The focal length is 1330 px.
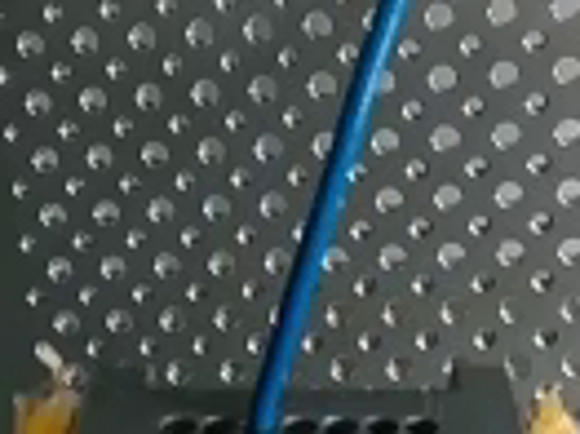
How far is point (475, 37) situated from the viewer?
436 millimetres

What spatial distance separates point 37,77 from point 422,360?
165 mm

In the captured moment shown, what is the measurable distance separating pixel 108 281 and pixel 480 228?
13.3 cm

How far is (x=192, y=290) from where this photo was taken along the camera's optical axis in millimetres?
472

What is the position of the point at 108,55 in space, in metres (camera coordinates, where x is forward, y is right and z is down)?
(0.455, -0.062, -0.055)

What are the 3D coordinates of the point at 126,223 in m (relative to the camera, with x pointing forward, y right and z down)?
(0.468, -0.058, 0.002)

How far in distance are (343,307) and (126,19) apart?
4.86 inches

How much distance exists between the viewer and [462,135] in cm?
44.1

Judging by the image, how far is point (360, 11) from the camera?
0.437m

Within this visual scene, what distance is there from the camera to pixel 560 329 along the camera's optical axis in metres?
0.452

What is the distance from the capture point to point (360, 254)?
45.6cm

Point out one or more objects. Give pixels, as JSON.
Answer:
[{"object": "blue cable", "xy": [356, 90]}]

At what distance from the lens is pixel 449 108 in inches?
17.31

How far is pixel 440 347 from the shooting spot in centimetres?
46.0
